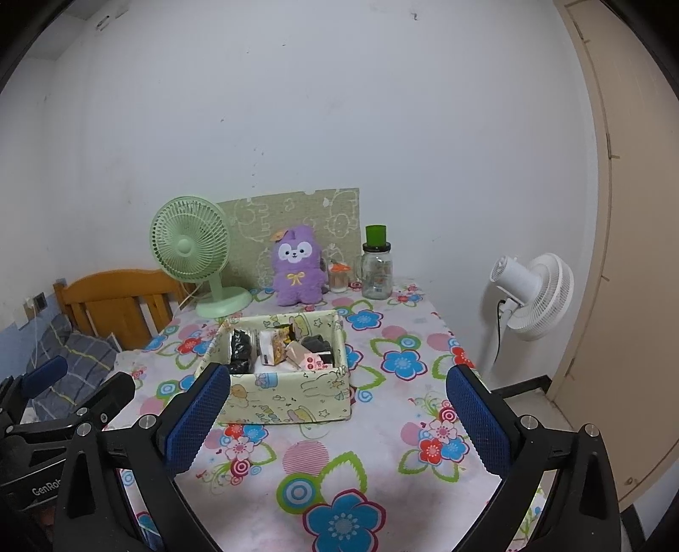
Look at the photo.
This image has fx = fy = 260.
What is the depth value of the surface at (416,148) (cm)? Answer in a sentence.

Measured from the camera, the surface at (416,148) is 65.5 cm away.

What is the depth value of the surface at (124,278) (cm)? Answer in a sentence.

Measured from the camera, the surface at (124,278) is 74.0 cm away.

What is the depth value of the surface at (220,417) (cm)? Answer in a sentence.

Measured from the camera, the surface at (220,417) is 31.4 cm away.

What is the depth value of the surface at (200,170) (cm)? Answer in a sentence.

Measured from the camera, the surface at (200,170) is 65.3 cm away.

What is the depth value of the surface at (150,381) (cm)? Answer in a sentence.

Measured from the camera, the surface at (150,381) is 39.6 cm away.

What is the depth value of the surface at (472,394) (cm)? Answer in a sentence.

Measured from the camera, the surface at (472,394) is 8.4 cm away.

